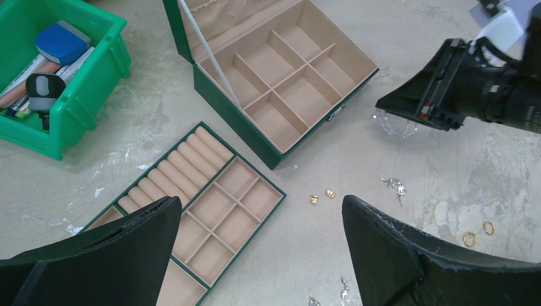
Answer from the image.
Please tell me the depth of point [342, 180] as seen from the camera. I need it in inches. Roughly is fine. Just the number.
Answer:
17
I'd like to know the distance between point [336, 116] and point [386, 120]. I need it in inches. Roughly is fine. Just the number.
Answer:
4
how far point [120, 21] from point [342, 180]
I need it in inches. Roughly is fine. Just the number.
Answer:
14
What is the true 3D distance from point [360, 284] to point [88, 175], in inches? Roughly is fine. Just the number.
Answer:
14
